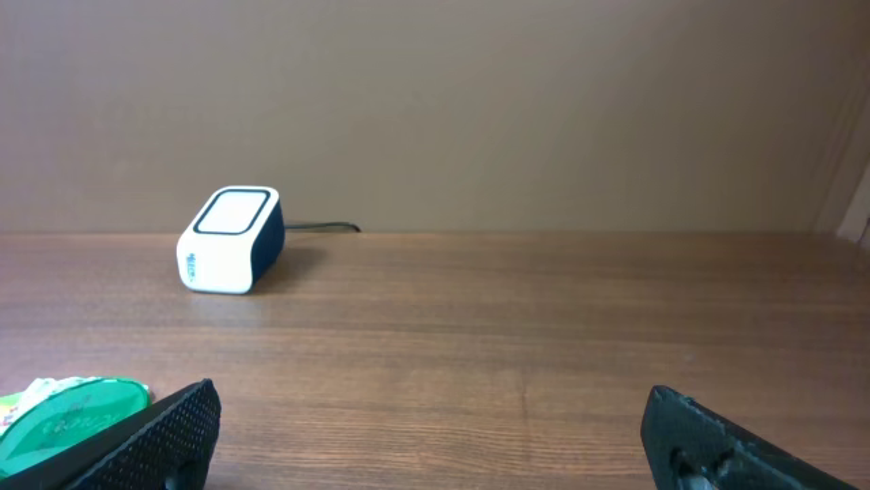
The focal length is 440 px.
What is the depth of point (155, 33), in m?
0.54
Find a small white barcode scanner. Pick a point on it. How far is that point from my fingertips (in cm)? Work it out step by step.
Where the fingertips would meet: pixel (430, 405), depth: about 9.5 cm
Small white barcode scanner: pixel (231, 242), depth: about 47.9 cm
Forward = object depth - fingertip depth = 47.9 - 9.5 = 38.4 cm
Right of the fingertips: about -21.7 cm
Down from the fingertips: about -3.5 cm
Straight-line distance = sqrt(forward^2 + right^2 + down^2) = sqrt(38.4^2 + (-21.7)^2 + (-3.5)^2) = 44.2 cm
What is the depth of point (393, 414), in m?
0.33
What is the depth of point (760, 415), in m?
0.33
